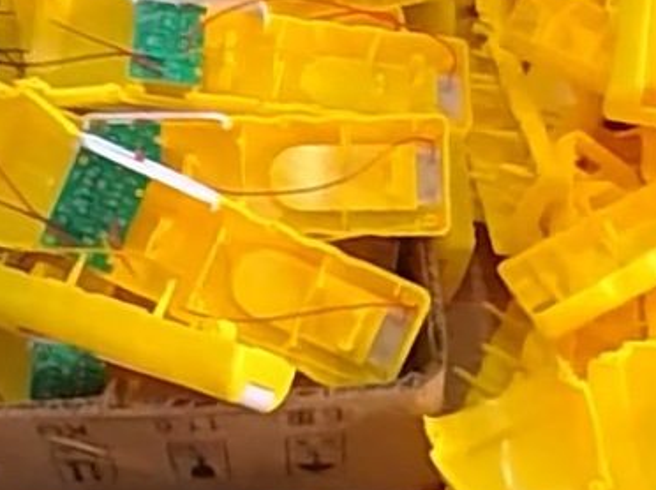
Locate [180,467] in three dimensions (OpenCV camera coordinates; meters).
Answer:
(-0.050, 0.075, 0.403)

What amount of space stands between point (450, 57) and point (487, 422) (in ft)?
0.447

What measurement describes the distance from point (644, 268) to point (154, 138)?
168mm

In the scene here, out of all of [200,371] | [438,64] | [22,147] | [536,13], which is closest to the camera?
[200,371]

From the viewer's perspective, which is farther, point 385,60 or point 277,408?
point 385,60

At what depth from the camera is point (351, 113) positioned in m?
0.406

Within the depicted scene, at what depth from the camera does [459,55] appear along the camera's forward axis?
43.8 cm

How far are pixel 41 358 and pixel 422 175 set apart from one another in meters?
0.148

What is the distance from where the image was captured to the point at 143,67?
406mm

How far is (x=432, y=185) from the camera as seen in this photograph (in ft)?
1.362

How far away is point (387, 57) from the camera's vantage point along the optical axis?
0.432m

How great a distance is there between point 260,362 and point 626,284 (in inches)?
4.89

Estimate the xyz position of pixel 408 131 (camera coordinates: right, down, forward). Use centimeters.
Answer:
(2.8, -4.0, 40.7)

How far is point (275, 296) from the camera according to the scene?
1.302 feet

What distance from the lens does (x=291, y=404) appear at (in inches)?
14.79

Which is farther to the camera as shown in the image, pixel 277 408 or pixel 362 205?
pixel 362 205

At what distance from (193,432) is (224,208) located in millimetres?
72

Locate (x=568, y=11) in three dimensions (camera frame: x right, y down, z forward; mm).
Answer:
(102, -99, 488)

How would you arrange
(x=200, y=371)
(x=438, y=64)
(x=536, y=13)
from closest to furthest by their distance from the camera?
1. (x=200, y=371)
2. (x=438, y=64)
3. (x=536, y=13)

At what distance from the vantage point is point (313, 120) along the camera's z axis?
0.406 m

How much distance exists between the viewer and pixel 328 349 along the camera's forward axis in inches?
15.36

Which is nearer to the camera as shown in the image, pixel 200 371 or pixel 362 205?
pixel 200 371
